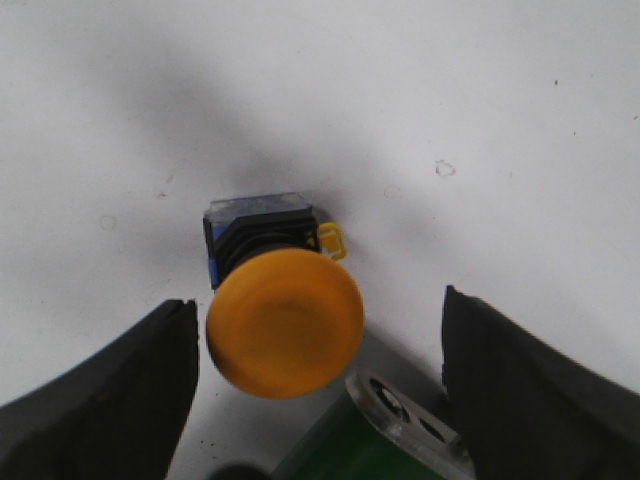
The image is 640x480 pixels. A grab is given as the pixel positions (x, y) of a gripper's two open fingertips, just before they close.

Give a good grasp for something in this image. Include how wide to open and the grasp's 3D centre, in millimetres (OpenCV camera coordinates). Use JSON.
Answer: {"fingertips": [[169, 320], [368, 247]], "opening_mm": 62, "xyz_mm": [-14, 19, 145]}

